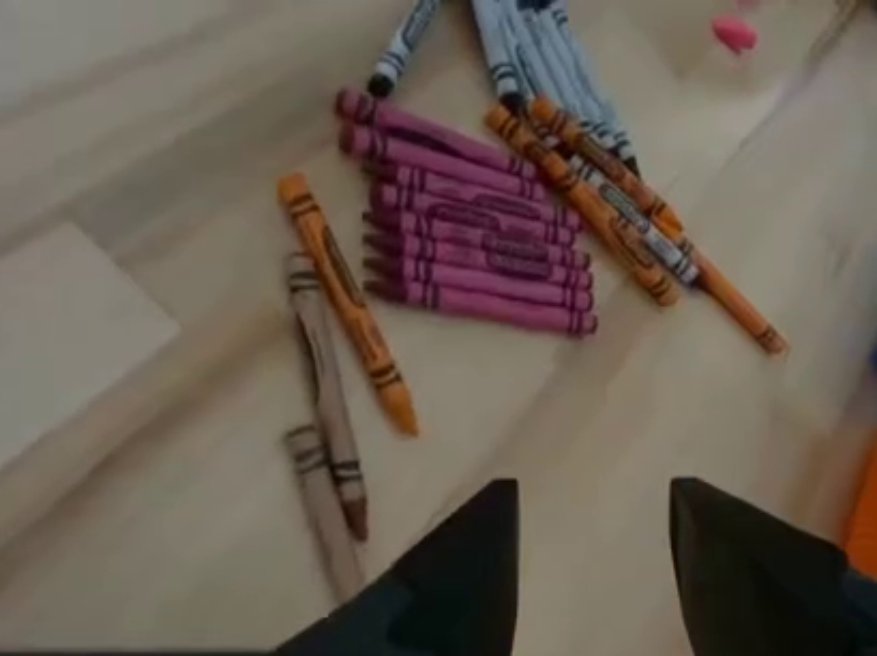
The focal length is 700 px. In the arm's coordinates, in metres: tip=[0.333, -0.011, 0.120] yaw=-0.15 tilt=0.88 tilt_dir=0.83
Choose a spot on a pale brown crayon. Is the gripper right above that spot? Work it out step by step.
Pale brown crayon: pixel (303, 279)
Spot straight below the gripper: (342, 574)
Error right in the picture ≈ -0.024 m
Error up in the picture ≈ 0.088 m
Picture right, in the arm's axes = (cos(yaw), sin(yaw)) = (cos(-0.15), sin(-0.15)) = (0.989, -0.149)
Picture up, in the arm's axes = (-sin(yaw), cos(yaw)) = (0.149, 0.989)
Move = error right × picture right + error up × picture up = -0.024 × (0.989, -0.149) + 0.088 × (0.149, 0.989) = (-0.011, 0.091) m
New position = tip + move = (0.333, -0.011) + (-0.011, 0.091) = (0.322, 0.080) m
Distance to move = √((-0.011)² + 0.091²) = 0.092 m
Lined up (within 0.02 m)? 0.092 ≥ 0.02, so no
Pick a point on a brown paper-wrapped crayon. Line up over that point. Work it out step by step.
Brown paper-wrapped crayon: pixel (303, 440)
Spot straight below the gripper: (342, 574)
Error right in the picture ≈ -0.017 m
Error up in the picture ≈ 0.038 m
Picture right, in the arm's axes = (cos(yaw), sin(yaw)) = (cos(-0.15), sin(-0.15)) = (0.989, -0.149)
Picture up, in the arm's axes = (-sin(yaw), cos(yaw)) = (0.149, 0.989)
Move = error right × picture right + error up × picture up = -0.017 × (0.989, -0.149) + 0.038 × (0.149, 0.989) = (-0.011, 0.040) m
New position = tip + move = (0.333, -0.011) + (-0.011, 0.040) = (0.322, 0.029) m
Distance to move = √((-0.011)² + 0.040²) = 0.041 m
Lined up already (within 0.02 m)? 0.041 ≥ 0.02, so no
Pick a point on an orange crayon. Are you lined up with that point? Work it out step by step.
Orange crayon: pixel (616, 232)
Spot straight below the gripper: (342, 574)
Error right in the picture ≈ 0.098 m
Error up in the picture ≈ 0.144 m
Picture right, in the arm's axes = (cos(yaw), sin(yaw)) = (cos(-0.15), sin(-0.15)) = (0.989, -0.149)
Picture up, in the arm's axes = (-sin(yaw), cos(yaw)) = (0.149, 0.989)
Move = error right × picture right + error up × picture up = 0.098 × (0.989, -0.149) + 0.144 × (0.149, 0.989) = (0.118, 0.128) m
New position = tip + move = (0.333, -0.011) + (0.118, 0.128) = (0.451, 0.117) m
Distance to move = √(0.118² + 0.128²) = 0.174 m
Lined up (within 0.02 m)? 0.174 ≥ 0.02, so no
